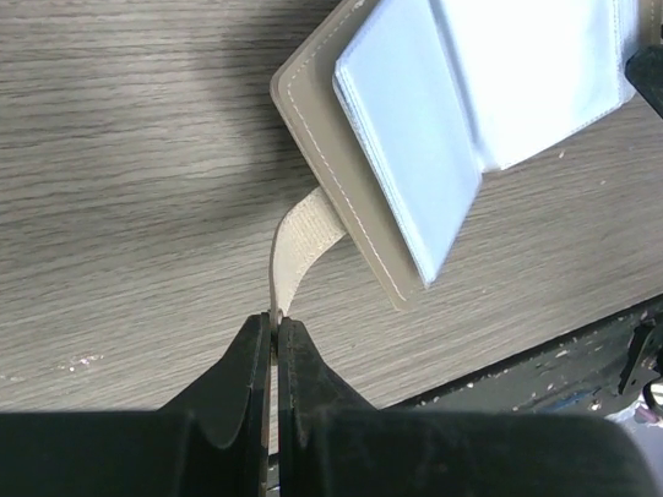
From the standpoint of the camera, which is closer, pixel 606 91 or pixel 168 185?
pixel 168 185

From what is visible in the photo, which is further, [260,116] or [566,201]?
[566,201]

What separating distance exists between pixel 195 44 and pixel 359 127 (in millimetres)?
54

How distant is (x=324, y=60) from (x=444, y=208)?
7.7 cm

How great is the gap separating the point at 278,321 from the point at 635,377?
1.343 ft

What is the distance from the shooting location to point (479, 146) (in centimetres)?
21.5

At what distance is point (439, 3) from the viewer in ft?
0.58

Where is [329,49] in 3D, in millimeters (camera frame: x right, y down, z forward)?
(-1, -55, 149)

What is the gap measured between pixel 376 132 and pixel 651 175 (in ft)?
0.82

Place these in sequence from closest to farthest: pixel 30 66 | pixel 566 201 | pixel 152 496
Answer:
1. pixel 152 496
2. pixel 30 66
3. pixel 566 201

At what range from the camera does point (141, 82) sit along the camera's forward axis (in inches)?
5.79

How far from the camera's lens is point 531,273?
1.012ft

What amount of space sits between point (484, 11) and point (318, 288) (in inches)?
4.59

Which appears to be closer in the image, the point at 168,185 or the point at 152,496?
the point at 152,496

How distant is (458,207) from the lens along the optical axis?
211mm

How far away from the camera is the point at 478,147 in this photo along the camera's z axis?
0.21 meters

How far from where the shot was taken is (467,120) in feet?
0.68

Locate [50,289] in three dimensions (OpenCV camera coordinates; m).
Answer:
(-0.087, 0.013, 0.156)

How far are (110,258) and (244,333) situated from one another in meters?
0.06

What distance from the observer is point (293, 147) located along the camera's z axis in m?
0.18

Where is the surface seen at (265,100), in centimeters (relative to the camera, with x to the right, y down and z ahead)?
(-2.2, -4.8, 17.1)

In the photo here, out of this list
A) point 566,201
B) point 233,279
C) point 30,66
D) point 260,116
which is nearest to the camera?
point 30,66

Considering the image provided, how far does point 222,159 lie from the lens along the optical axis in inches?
6.75
